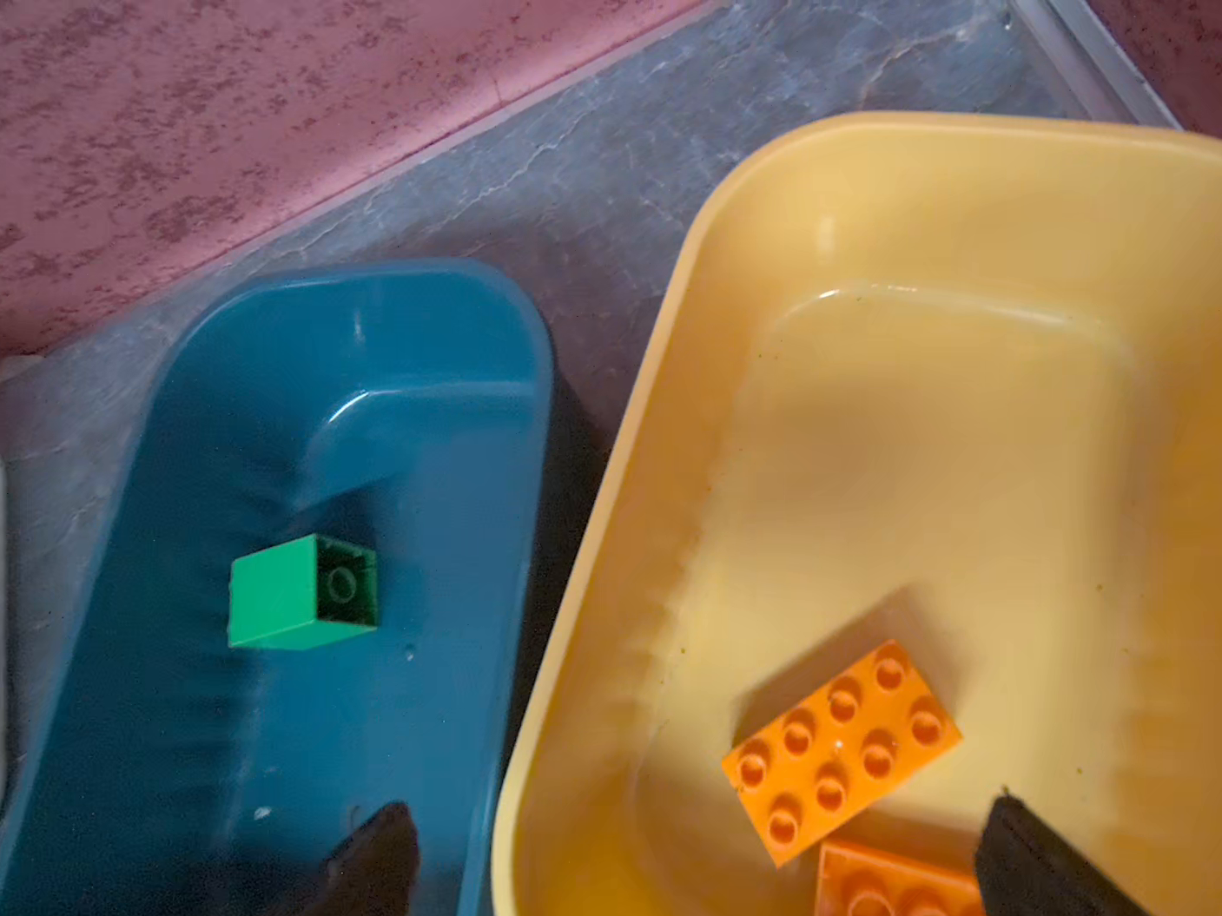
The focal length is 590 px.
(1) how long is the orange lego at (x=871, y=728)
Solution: About 6.2 centimeters.
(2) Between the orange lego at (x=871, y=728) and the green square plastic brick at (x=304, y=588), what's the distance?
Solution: About 20.1 centimeters.
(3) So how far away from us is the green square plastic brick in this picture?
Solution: About 21.4 centimeters.
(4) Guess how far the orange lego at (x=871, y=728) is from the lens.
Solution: About 16.9 centimeters.
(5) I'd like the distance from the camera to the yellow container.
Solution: About 19.9 centimeters.
